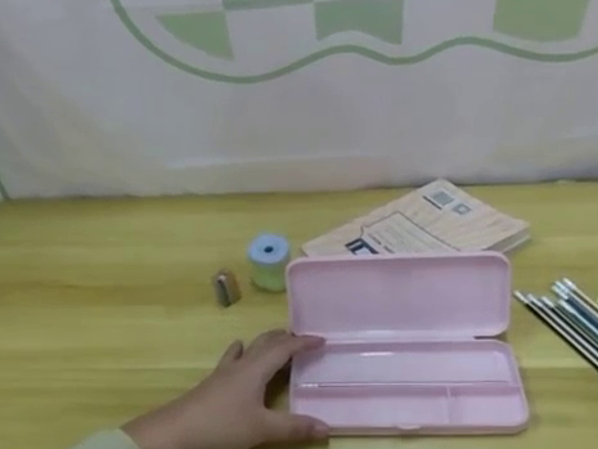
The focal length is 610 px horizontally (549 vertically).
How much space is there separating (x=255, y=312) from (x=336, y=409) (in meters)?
0.15

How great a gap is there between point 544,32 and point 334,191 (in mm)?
324

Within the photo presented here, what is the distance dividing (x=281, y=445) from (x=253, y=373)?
71mm

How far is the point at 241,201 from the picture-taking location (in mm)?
795

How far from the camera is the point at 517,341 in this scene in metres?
0.59

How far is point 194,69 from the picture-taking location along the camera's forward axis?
62.5cm

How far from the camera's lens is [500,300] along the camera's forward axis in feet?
1.87

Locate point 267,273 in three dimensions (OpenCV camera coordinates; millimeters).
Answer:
(-34, 59, 681)

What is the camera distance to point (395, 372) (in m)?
0.56

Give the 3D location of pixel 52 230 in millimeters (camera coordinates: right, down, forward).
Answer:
(-306, 8, 765)

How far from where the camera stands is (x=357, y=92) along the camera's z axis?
25.85 inches

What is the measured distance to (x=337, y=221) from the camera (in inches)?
29.49

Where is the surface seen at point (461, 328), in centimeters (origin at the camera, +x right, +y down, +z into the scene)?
(15.1, 10.6, 57.8)

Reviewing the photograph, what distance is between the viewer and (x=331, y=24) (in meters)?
0.58

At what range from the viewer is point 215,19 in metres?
0.57

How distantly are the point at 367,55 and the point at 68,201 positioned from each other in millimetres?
451
